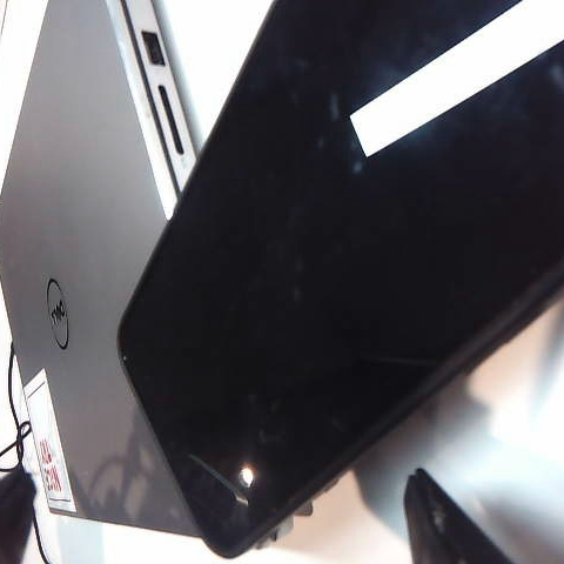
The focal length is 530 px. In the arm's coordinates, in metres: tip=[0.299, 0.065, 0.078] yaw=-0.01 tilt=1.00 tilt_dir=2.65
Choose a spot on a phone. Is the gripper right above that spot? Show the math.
Phone: pixel (333, 270)
Where the gripper would land: (335, 450)
Offset right in the picture ≈ -0.003 m
Offset up in the picture ≈ 0.037 m
Picture right, in the arm's axes = (cos(yaw), sin(yaw)) = (cos(-0.01), sin(-0.01)) = (1.000, -0.010)
Picture up, in the arm's axes = (-sin(yaw), cos(yaw)) = (0.010, 1.000)
Move = offset right × picture right + offset up × picture up = -0.003 × (1.000, -0.010) + 0.037 × (0.010, 1.000) = (-0.003, 0.037) m
New position = tip + move = (0.299, 0.065) + (-0.003, 0.037) = (0.296, 0.102) m
Length of the move = √((-0.003)² + 0.037²) = 0.037 m
Lined up (within 0.02 m)? 0.037 ≥ 0.02, so no
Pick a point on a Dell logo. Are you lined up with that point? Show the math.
Dell logo: pixel (56, 302)
Where the gripper would land: (335, 450)
Offset right in the picture ≈ -0.228 m
Offset up in the picture ≈ -0.007 m (measured in the arm's xy plane; from this camera angle, the point appears above the landing spot)
Picture right, in the arm's axes = (cos(yaw), sin(yaw)) = (cos(-0.01), sin(-0.01)) = (1.000, -0.010)
Picture up, in the arm's axes = (-sin(yaw), cos(yaw)) = (0.010, 1.000)
Move = offset right × picture right + offset up × picture up = -0.228 × (1.000, -0.010) + (-0.007) × (0.010, 1.000) = (-0.228, -0.005) m
New position = tip + move = (0.299, 0.065) + (-0.228, -0.005) = (0.071, 0.060) m
Length of the move = √((-0.228)² + (-0.005)²) = 0.228 m
Lined up (within 0.02 m)? 0.228 ≥ 0.02, so no
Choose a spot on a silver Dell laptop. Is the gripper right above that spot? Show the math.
Silver Dell laptop: pixel (100, 163)
Where the gripper would land: (335, 450)
Offset right in the picture ≈ -0.136 m
Offset up in the picture ≈ 0.064 m
Picture right, in the arm's axes = (cos(yaw), sin(yaw)) = (cos(-0.01), sin(-0.01)) = (1.000, -0.010)
Picture up, in the arm's axes = (-sin(yaw), cos(yaw)) = (0.010, 1.000)
Move = offset right × picture right + offset up × picture up = -0.136 × (1.000, -0.010) + 0.064 × (0.010, 1.000) = (-0.135, 0.065) m
New position = tip + move = (0.299, 0.065) + (-0.135, 0.065) = (0.164, 0.130) m
Length of the move = √((-0.135)² + 0.065²) = 0.150 m
Lined up (within 0.02 m)? 0.150 ≥ 0.02, so no
